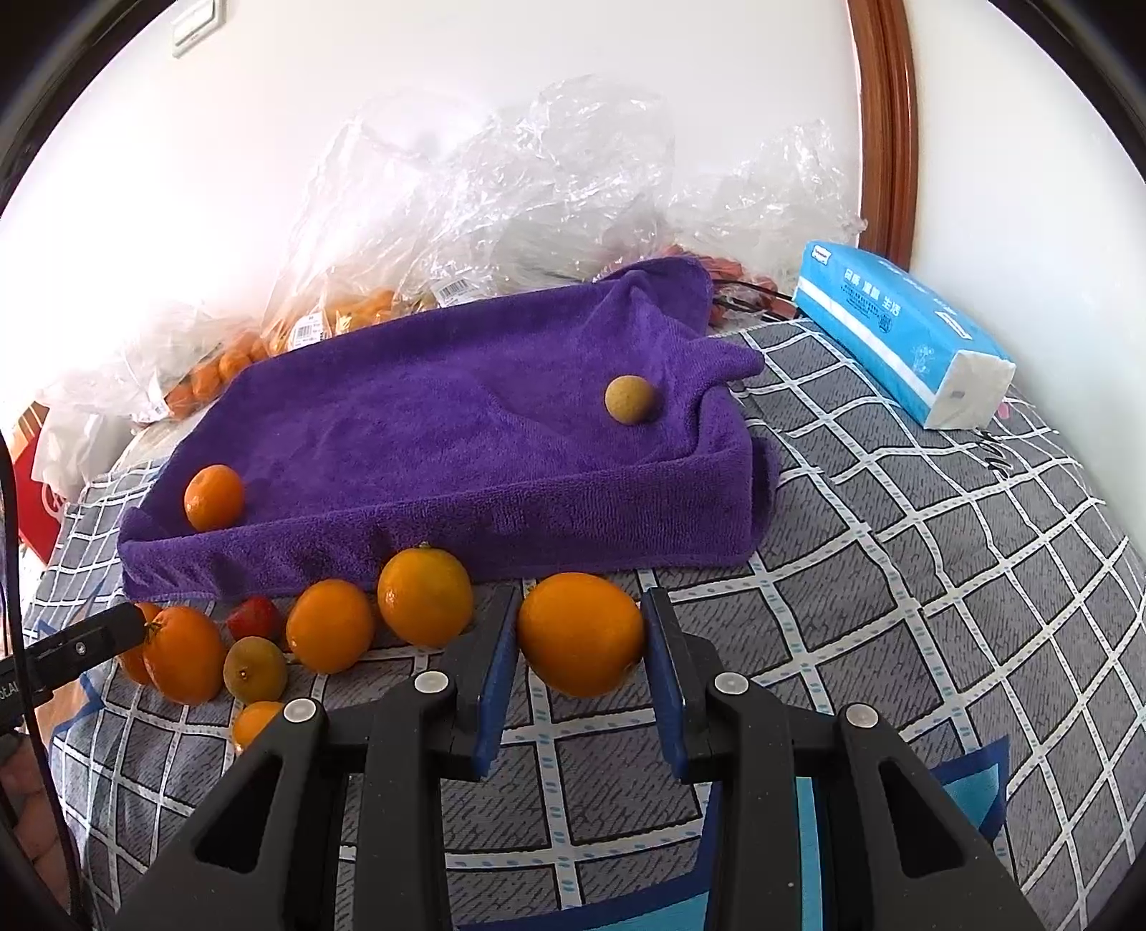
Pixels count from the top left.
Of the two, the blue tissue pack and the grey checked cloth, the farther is the blue tissue pack.
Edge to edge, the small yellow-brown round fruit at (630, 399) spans 1.0 in.
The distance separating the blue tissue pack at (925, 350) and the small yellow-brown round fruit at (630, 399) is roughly 6.6 in.
